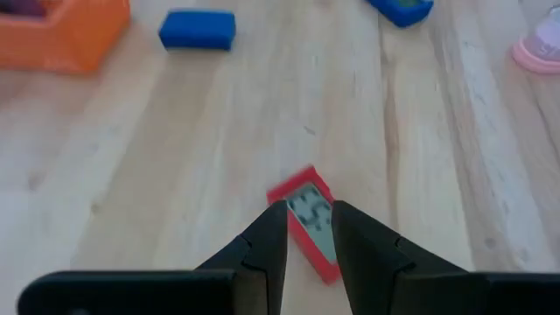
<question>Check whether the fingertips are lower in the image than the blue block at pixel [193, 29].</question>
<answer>yes</answer>
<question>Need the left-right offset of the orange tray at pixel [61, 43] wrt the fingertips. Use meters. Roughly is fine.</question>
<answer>left by 0.17</answer>
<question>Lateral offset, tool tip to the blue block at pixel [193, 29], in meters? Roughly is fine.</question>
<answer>left by 0.09</answer>
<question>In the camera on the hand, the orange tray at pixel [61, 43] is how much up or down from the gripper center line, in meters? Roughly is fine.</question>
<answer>up by 0.07</answer>
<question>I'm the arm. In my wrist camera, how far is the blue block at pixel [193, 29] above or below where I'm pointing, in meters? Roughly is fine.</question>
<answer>up by 0.08</answer>
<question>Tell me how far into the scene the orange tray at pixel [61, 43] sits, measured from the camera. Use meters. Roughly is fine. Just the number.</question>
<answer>0.20</answer>
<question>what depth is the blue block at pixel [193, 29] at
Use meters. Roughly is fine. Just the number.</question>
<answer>0.25</answer>
